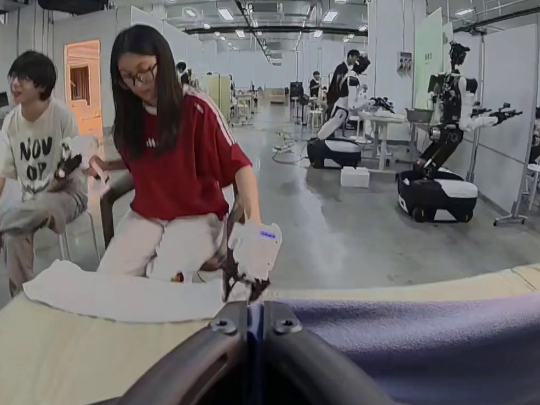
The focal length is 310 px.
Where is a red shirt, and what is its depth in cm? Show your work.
Position in the image: (179, 182)
Edge pixels: (158, 219), (214, 104)
Size in pixels = √((214 - 158)² + (219 - 104)²) = 128 px
Real size ≈ 46.7 cm
Distance from the camera = focal length · real size / size in pixels = 310 · 46.7 / 128 = 113.1 cm
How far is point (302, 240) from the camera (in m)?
2.186
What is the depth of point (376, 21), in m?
5.026
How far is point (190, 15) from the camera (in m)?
7.044
